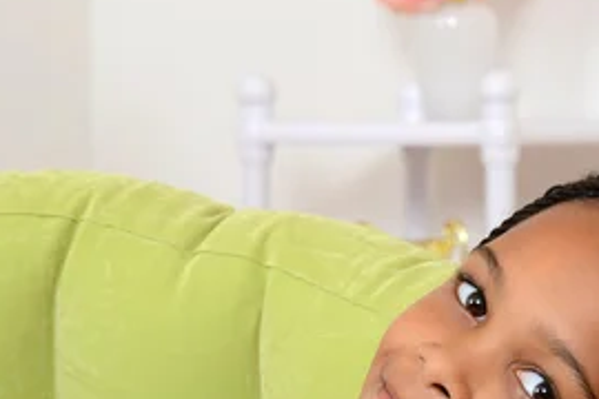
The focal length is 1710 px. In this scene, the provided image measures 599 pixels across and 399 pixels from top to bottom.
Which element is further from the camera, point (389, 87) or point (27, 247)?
point (389, 87)

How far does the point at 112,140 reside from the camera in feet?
8.63

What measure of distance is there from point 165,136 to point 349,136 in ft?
2.12

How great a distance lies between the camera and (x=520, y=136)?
72.0 inches

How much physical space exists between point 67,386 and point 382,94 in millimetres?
940

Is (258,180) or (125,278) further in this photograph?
(258,180)

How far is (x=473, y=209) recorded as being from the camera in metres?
2.19

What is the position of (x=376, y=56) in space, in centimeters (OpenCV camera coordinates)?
(10, -19, 229)

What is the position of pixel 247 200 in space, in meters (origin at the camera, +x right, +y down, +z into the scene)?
(-0.06, 0.00, 2.10)

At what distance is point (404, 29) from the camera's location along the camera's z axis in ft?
7.39

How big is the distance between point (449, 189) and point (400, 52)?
0.65 feet

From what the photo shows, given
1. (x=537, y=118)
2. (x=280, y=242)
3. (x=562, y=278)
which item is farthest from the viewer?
(x=537, y=118)

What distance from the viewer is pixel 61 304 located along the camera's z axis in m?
1.45

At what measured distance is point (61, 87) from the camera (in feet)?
8.49

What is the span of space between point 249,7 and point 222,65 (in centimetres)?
10

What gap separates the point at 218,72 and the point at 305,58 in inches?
6.7

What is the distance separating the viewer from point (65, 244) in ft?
4.81

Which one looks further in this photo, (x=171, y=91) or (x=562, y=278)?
(x=171, y=91)

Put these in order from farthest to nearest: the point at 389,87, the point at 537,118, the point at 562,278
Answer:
the point at 389,87 → the point at 537,118 → the point at 562,278

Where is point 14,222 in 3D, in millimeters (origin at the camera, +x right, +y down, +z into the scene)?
(-241, 20, 1469)

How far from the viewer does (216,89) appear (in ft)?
8.18

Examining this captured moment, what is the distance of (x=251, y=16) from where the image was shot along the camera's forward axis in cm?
244

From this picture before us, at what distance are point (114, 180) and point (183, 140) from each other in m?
1.03
